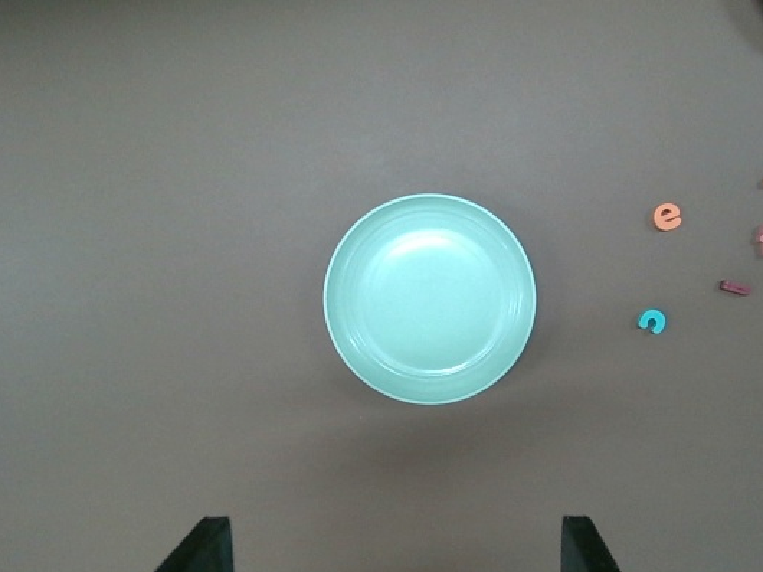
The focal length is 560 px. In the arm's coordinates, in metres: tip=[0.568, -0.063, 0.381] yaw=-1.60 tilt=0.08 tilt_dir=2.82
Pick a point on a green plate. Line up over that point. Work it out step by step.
Green plate: pixel (431, 281)
Spot straight below the gripper: (431, 319)
Offset right in the image ≈ 0.000 m
Offset up in the image ≈ 0.036 m
Image right, in the arm's axes = (cos(yaw), sin(yaw)) = (cos(-1.60), sin(-1.60)) = (-0.029, -1.000)
Image up, in the arm's axes = (-sin(yaw), cos(yaw)) = (1.000, -0.029)
Move = offset right × image right + offset up × image up = 0.000 × (-0.029, -1.000) + 0.036 × (1.000, -0.029) = (0.036, -0.001) m
Goal = tip + move = (0.568, -0.063) + (0.036, -0.001) = (0.604, -0.064) m
Distance to move = √(0.036² + (-0.001)²) = 0.036 m
Already lined up (within 0.02 m)? 0.036 ≥ 0.02, so no
